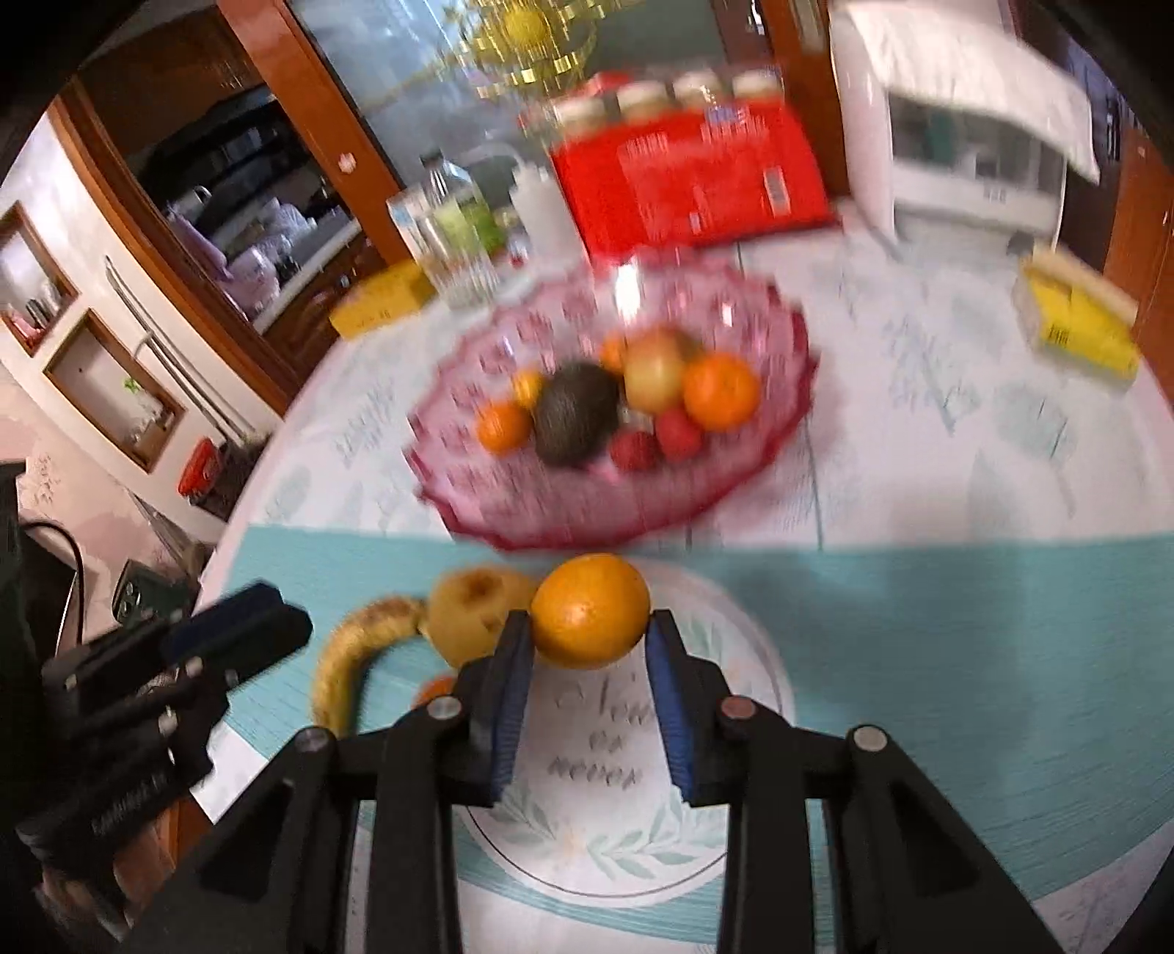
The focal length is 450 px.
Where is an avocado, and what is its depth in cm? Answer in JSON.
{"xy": [577, 412], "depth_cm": 28.8}
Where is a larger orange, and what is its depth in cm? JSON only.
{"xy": [588, 610], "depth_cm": 10.7}
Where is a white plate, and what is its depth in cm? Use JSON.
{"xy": [593, 826], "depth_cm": 19.4}
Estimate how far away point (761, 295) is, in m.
0.269
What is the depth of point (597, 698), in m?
0.233
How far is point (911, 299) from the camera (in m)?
0.304
